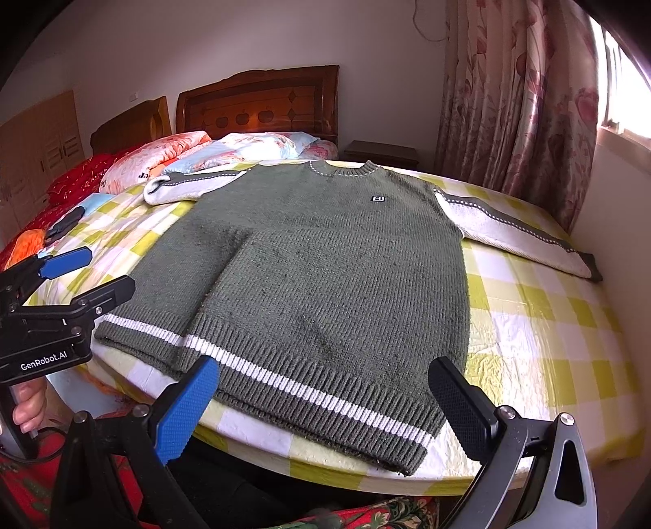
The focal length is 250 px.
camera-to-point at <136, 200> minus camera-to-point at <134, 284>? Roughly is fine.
The point at <136, 200> is farther by 0.35 m.
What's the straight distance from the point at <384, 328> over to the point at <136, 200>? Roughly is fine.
That's roughly 0.65 m.
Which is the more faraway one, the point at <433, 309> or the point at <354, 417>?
It's the point at <433, 309>.
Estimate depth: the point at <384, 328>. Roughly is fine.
Roughly 0.21 m.
